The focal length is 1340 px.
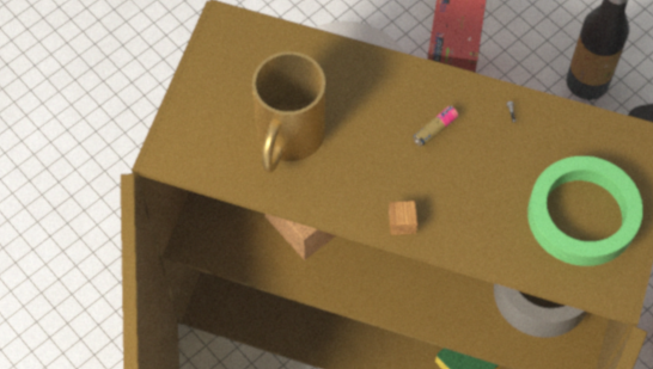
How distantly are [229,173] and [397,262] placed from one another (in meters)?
0.276

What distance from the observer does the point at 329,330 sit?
5.550 feet

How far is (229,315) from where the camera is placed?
5.578 feet

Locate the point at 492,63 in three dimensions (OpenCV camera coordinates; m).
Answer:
(0.231, -0.168, 1.870)

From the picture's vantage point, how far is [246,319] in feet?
5.571

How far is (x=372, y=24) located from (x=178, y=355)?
1.819ft

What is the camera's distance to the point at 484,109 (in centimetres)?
134.2

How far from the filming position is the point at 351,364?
1.672 meters

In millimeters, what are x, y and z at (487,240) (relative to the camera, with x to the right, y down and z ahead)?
(153, 53, 1279)

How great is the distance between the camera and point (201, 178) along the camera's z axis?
1.308 metres

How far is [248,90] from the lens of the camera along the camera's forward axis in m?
1.351

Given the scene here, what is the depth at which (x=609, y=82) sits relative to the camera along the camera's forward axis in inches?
71.77
